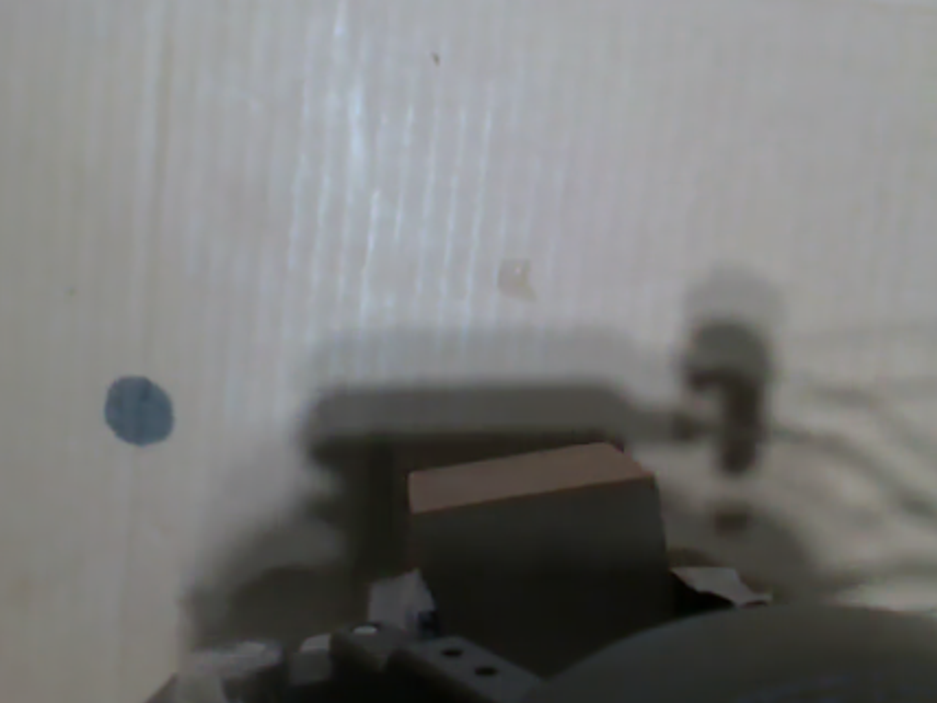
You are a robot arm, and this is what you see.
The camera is 30.5 cm above the table.
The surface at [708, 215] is 0.0 cm above the table.
